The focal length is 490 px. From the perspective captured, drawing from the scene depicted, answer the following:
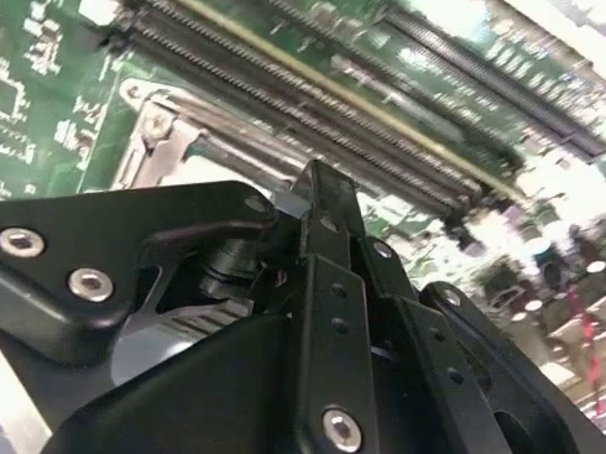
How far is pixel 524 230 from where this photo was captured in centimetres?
19.8

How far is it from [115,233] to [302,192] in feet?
0.248

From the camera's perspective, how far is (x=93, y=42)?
0.145 metres

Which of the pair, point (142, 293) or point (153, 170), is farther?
point (153, 170)

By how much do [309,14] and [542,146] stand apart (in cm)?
9.4

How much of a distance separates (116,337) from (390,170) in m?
0.134

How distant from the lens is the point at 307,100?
0.557 feet

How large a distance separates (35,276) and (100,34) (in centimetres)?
10.4

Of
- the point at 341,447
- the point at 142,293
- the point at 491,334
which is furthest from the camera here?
the point at 491,334

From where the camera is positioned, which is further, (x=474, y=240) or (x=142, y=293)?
(x=474, y=240)

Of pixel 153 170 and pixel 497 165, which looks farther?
pixel 153 170

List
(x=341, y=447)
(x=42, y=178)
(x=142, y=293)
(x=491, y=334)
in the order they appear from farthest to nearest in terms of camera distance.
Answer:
(x=42, y=178) > (x=491, y=334) > (x=142, y=293) > (x=341, y=447)

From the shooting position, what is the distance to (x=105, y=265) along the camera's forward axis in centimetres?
7.7

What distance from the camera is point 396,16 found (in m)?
0.143

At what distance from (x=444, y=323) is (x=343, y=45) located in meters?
0.099

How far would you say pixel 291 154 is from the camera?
18.4 centimetres

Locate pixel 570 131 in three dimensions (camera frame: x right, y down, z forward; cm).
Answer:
(8.8, -3.1, 16.1)

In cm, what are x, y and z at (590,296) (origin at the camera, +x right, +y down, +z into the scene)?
(11.8, 2.8, 20.3)

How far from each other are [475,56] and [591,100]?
4.7cm

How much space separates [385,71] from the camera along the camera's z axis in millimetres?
163

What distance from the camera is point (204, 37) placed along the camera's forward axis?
6.28 inches

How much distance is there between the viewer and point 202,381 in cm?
7.1

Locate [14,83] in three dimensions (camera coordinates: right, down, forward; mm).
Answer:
(-108, -54, 177)
